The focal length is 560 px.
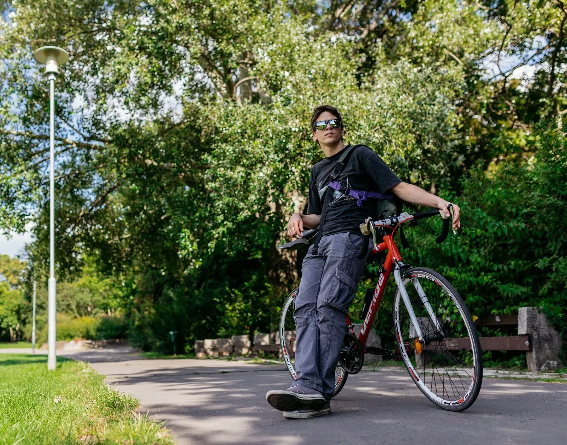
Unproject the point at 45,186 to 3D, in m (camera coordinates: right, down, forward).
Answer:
(-6.68, -1.00, 15.75)

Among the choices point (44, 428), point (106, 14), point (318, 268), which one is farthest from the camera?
point (106, 14)

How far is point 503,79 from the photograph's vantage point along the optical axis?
51.8 feet

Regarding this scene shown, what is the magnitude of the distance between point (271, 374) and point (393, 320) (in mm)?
3427

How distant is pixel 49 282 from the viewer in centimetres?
1008

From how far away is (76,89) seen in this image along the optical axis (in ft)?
49.3

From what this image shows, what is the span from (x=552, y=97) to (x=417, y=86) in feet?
15.3

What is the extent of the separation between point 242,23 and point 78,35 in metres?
4.97

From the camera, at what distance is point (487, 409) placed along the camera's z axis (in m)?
3.42

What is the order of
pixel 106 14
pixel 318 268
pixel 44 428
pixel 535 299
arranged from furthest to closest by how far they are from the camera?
pixel 106 14 → pixel 535 299 → pixel 318 268 → pixel 44 428

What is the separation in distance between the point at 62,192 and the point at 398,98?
10.0 metres

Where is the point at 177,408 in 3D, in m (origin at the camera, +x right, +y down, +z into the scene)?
(-0.75, 1.31, 3.97)

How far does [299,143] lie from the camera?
34.7 ft

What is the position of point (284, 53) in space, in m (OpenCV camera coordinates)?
(0.03, -3.67, 12.18)

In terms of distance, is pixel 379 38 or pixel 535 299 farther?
pixel 379 38

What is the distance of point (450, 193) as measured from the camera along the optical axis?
26.4 feet

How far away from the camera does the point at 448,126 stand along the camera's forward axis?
1270 centimetres

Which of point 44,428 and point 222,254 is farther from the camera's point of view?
point 222,254

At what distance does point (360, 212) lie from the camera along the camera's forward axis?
12.7ft

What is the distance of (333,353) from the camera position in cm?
353

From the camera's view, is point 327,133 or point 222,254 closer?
point 327,133

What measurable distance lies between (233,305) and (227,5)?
7370 millimetres

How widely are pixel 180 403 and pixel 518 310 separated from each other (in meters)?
4.10
